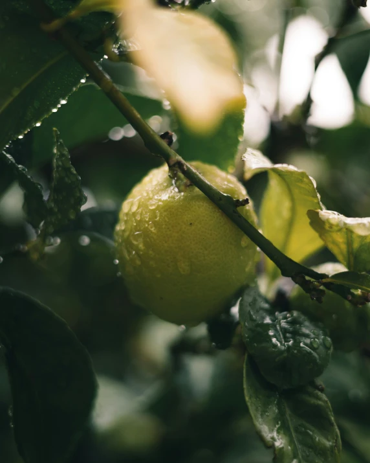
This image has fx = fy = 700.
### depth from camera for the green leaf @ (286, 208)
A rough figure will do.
Somewhere near 321 millimeters.

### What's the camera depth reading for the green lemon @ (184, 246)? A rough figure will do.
The camera is 281 millimeters from the green lemon @ (184, 246).

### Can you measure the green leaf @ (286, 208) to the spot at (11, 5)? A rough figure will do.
Around 147 millimeters.

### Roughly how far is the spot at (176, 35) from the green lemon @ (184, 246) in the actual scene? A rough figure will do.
100 millimeters

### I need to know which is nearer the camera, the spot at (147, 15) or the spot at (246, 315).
The spot at (147, 15) is the nearer one.

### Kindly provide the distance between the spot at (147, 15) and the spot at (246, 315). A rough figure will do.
Estimated: 127 millimeters.

